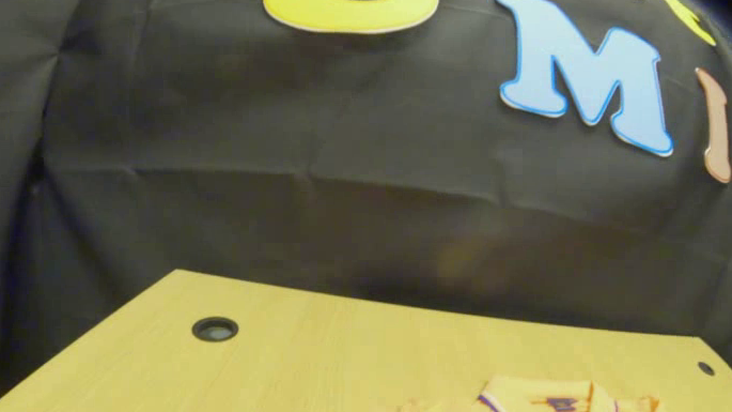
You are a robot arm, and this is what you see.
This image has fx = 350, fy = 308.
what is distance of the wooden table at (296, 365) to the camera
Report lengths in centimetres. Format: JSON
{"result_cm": 31}
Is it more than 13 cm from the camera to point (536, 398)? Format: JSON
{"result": true}
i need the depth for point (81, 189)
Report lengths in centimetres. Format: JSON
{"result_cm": 53}
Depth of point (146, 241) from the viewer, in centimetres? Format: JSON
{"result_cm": 55}
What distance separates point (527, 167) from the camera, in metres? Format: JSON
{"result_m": 0.52}
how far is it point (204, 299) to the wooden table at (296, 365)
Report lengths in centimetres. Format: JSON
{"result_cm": 20}
